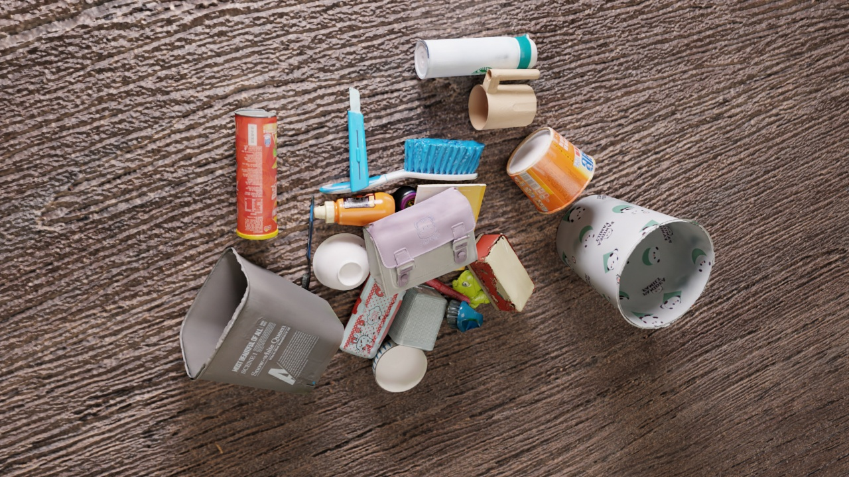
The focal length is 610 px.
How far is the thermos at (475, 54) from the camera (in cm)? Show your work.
Edges: (414, 60), (537, 53)
Physical span across the line of sight ≈ 22.5 cm
Span in pixels = sqrt((537 - 414)^2 + (60 - 53)^2) = 123 px
Distance = focal length * physical span / span in pixels = 610 * 22.5 / 123 = 111.6 cm
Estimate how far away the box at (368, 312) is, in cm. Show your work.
Edges: (374, 279), (342, 351)
Physical span across the line of sight ≈ 15.7 cm
Span in pixels = sqrt((374 - 342)^2 + (351 - 279)^2) = 79 px
Distance = focal length * physical span / span in pixels = 610 * 15.7 / 79 = 121.2 cm
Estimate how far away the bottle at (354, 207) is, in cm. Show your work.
Edges: (314, 217), (395, 203)
Physical span across the line of sight ≈ 15.2 cm
Span in pixels = sqrt((395 - 314)^2 + (217 - 203)^2) = 82 px
Distance = focal length * physical span / span in pixels = 610 * 15.2 / 82 = 113.1 cm
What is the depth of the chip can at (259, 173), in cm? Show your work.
Edges: (255, 108), (257, 239)
Physical span across the line of sight ≈ 22.4 cm
Span in pixels = sqrt((257 - 255)^2 + (239 - 108)^2) = 131 px
Distance = focal length * physical span / span in pixels = 610 * 22.4 / 131 = 104.3 cm
